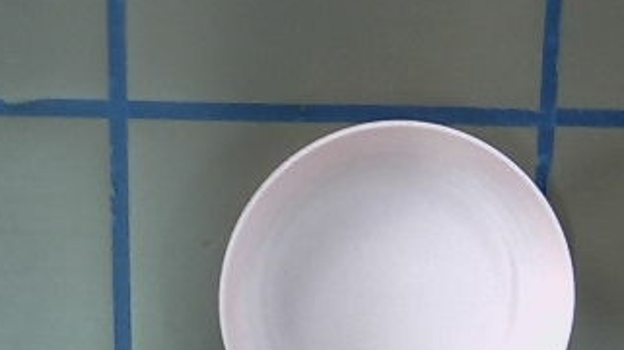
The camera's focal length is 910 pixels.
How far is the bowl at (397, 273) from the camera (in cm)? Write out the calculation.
Actual size ≈ 19.6 cm
Edges: (220, 298), (572, 298)
Apparent size = 572 − 220 = 352 px
Distance from the camera = focal length × actual size / apparent size = 910 × 19.6 / 352 = 50.7 cm
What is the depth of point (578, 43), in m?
0.510
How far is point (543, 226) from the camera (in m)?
0.503
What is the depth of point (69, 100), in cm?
49.2
